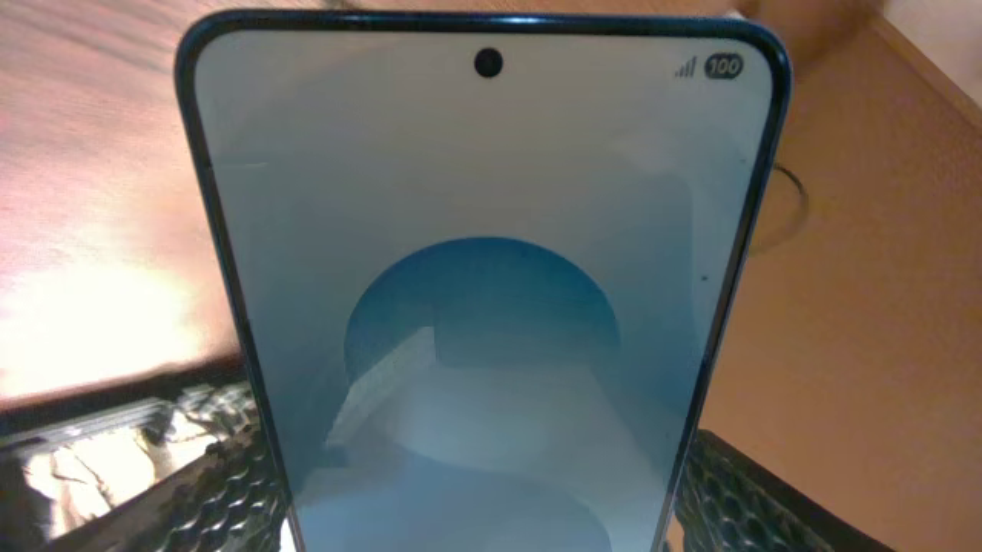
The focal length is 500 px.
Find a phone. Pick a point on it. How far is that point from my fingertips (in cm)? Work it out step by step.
Where the fingertips would meet: pixel (486, 453), depth ≈ 9.5 cm
Phone: pixel (482, 175), depth ≈ 6.9 cm
Ahead = object depth − fingertip depth = 6.9 − 9.5 = -2.6 cm
Right of the fingertips ≈ 0.0 cm
Down from the fingertips ≈ -4.8 cm
Straight-line distance = √(ahead² + right² + down²) = √((-2.6)² + 0.0² + (-4.8)²) = 5.5 cm
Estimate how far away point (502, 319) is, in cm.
8.0
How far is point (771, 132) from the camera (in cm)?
6.8
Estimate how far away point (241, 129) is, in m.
0.066
